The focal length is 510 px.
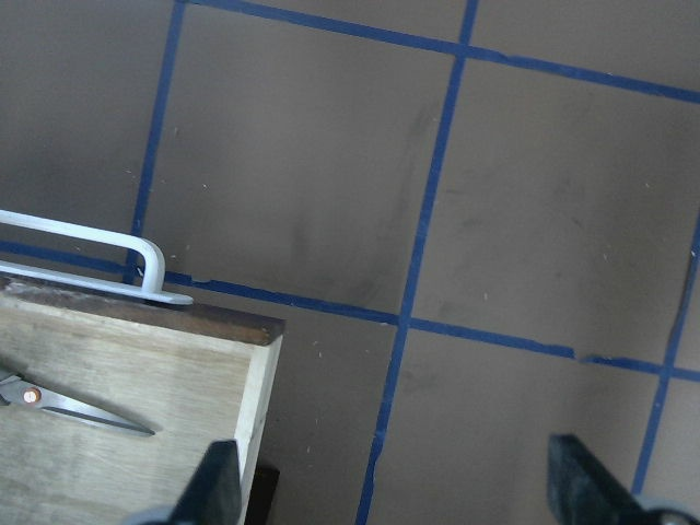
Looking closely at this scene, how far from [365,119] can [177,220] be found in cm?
18.4

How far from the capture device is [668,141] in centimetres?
43.5

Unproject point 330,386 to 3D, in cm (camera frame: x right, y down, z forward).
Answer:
(-1.8, 10.8, 45.0)

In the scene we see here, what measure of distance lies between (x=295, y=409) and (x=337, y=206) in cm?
18.4

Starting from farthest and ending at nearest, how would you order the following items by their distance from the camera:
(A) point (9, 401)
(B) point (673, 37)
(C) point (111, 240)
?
(B) point (673, 37), (A) point (9, 401), (C) point (111, 240)

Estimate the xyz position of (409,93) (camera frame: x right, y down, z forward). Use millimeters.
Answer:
(50, -146, 433)

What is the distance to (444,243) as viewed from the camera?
17.37 inches

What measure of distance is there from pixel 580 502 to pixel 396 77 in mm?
377

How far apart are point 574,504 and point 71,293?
0.247 m

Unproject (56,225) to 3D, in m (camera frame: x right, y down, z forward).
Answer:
(-0.169, -0.022, 0.290)

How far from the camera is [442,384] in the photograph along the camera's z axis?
449mm

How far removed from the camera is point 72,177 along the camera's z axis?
439mm

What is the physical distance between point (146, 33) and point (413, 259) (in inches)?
11.78

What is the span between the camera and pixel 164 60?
1.416ft

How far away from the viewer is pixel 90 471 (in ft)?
1.070

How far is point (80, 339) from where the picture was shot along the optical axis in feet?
1.076

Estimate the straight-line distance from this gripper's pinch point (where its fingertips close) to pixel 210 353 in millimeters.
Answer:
197

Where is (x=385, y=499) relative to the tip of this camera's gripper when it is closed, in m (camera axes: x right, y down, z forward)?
(0.018, 0.154, 0.296)

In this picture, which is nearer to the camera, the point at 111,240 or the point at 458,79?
the point at 111,240

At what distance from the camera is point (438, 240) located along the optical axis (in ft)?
1.447

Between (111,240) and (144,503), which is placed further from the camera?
(144,503)

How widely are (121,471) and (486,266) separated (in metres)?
0.318

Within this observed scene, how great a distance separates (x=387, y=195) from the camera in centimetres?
43.9

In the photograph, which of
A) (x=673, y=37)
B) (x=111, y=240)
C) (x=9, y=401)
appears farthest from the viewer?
(x=673, y=37)

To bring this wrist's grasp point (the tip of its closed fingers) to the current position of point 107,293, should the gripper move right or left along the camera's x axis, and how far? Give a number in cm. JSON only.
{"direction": "left", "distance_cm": 14.4}

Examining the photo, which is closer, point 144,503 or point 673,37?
point 144,503

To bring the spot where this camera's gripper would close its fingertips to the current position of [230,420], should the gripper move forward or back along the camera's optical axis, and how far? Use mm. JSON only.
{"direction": "forward", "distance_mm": 167}
